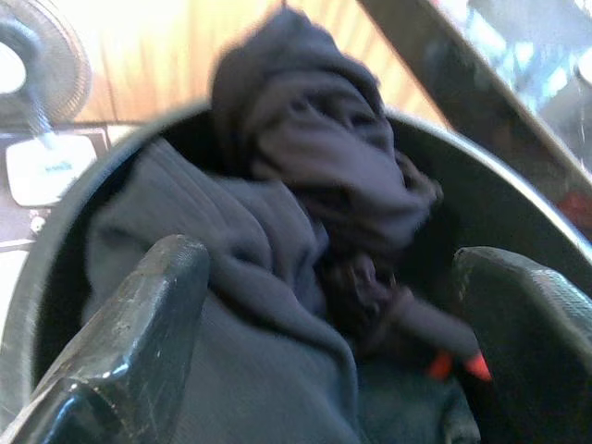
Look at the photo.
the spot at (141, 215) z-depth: 13.0 cm
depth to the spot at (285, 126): 20.4 cm
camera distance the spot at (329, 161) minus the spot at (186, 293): 12.0 cm
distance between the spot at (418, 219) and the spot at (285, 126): 9.9 cm
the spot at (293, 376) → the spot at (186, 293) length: 5.1 cm
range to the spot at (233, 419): 10.7 cm
